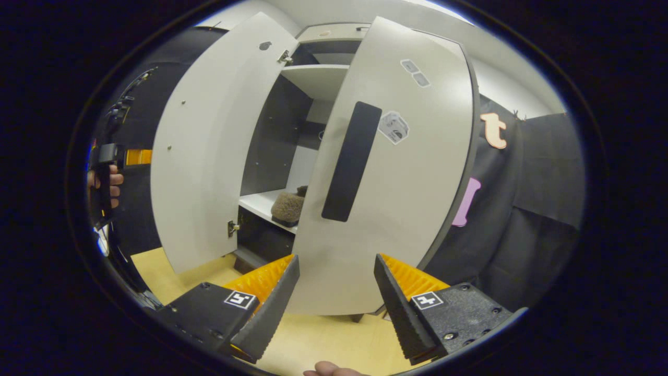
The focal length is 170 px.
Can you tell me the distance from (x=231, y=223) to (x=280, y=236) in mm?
250

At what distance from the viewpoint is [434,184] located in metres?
0.234

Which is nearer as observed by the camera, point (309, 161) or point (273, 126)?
point (273, 126)

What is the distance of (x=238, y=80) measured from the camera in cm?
24.3

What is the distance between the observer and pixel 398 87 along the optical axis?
0.633 feet

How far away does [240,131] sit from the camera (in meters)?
0.333

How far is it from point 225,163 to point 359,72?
35.1cm

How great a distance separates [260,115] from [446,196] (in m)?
0.490

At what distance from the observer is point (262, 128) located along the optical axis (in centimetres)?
41.5

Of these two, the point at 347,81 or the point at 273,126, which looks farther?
the point at 273,126

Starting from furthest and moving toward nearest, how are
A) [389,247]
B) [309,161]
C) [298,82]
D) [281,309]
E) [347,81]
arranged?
1. [309,161]
2. [298,82]
3. [389,247]
4. [347,81]
5. [281,309]

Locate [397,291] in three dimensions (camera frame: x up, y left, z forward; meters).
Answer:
(-0.071, -0.039, 0.082)

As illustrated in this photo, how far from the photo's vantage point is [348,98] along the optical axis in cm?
19.6

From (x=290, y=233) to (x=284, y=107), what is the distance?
54.9 cm

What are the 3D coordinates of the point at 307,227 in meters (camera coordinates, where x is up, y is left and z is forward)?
(-0.060, 0.041, 0.238)

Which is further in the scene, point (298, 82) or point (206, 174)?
point (298, 82)

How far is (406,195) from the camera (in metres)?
0.235

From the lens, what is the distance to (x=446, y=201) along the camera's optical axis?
0.243 m

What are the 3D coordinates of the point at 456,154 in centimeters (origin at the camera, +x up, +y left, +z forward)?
(7.4, -20.8, 22.2)

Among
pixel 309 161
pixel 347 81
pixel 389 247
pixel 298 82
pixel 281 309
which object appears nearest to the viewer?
pixel 281 309

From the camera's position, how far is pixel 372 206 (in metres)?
0.235

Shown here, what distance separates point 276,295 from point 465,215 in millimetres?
929
